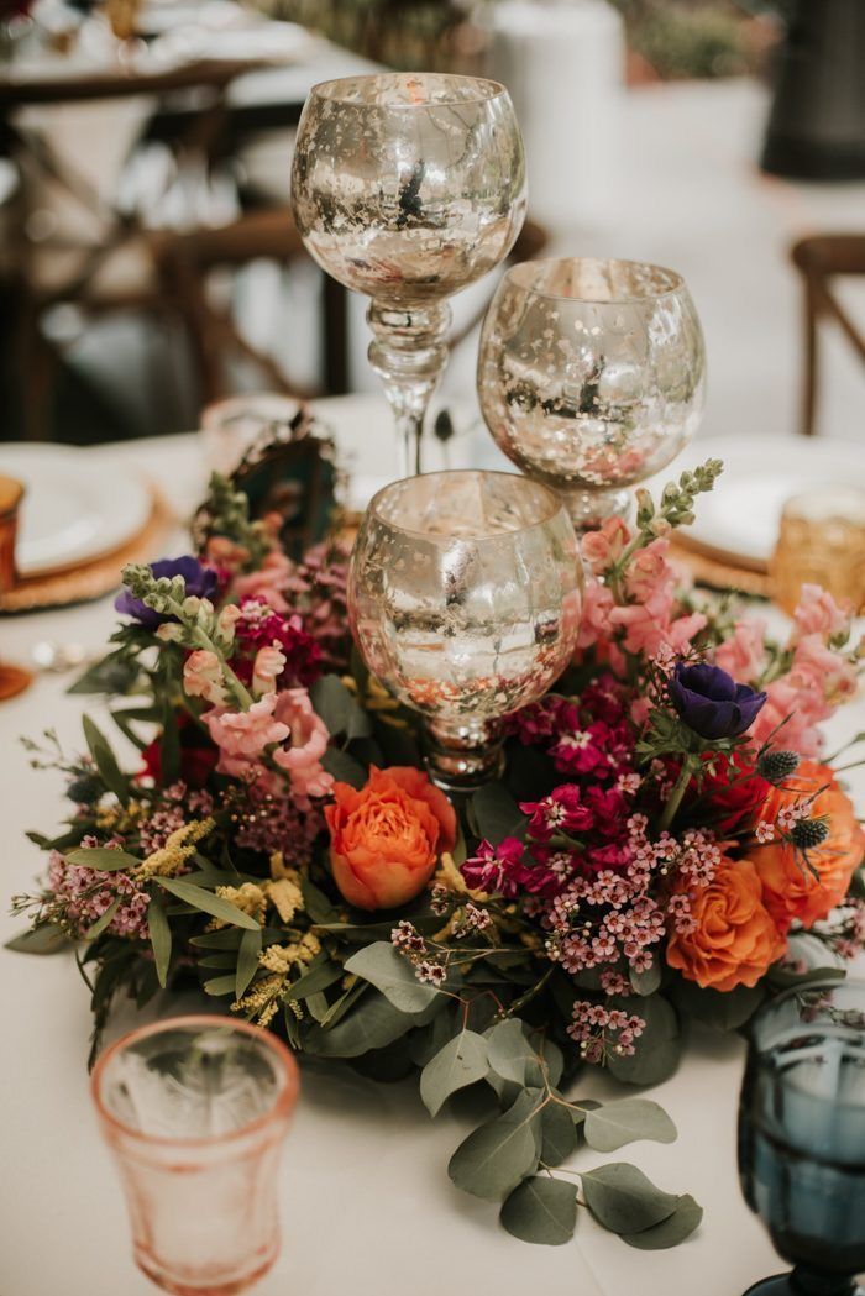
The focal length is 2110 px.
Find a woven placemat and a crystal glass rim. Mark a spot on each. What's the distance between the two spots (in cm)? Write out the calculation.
Woven placemat: pixel (722, 572), depth ≈ 144.5 cm
Crystal glass rim: pixel (204, 1023), depth ≈ 85.3 cm
Offset across the image ≈ 35.5 cm
Depth offset = 144.5 - 85.3 = 59.2 cm
Straight-line distance = √(offset across the image² + depth offset²) = √(35.5² + 59.2²) = 69.0 cm
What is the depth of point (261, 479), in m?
1.291
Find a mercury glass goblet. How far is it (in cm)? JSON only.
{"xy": [409, 209], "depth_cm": 107.5}
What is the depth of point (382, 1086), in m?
1.014
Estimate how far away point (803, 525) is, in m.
1.323
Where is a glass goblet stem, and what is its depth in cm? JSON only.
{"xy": [409, 367], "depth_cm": 116.5}
